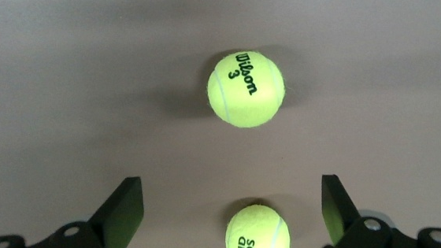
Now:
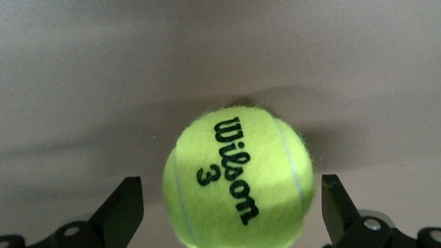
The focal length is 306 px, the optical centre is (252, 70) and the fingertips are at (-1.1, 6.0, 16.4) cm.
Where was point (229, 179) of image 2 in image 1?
[243, 75]
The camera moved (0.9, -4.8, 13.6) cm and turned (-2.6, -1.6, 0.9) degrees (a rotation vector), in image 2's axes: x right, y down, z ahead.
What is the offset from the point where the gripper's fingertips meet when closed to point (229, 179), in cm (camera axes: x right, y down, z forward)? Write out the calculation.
Match in image 1: (243, 75)
Lens distortion: small
Corrected for the turn = (243, 75) rotated by (2.6, 1.6, -0.9) degrees = (252, 61)
Shift in y = 61 - 179 = -118 px
Pixels from centre = 61 - 70 = -9 px
Depth = (focal length * move down - pixels from centre * move ahead) / shift = (306 * (-4.8) - (-9) * 13.6) / (-118) = (-1468.8 - (-122.4)) / (-118) = -1346.4 / (-118) = 11.4 cm
Right of the camera = (x - centre x) * depth / focal length = (229 - 252) * 11.4 / 306 = -0.9 cm
Down from the camera = (y - centre y) * depth / focal length = (179 - 70) * 11.4 / 306 = 4.1 cm
Offset = (right, down, depth) - fingertips = (-0.9, 4.1, 11.4) - (-1.1, 6.0, 16.4) = (0.2, -1.9, -5.0) cm
Would closing now pinch that exact spot? no
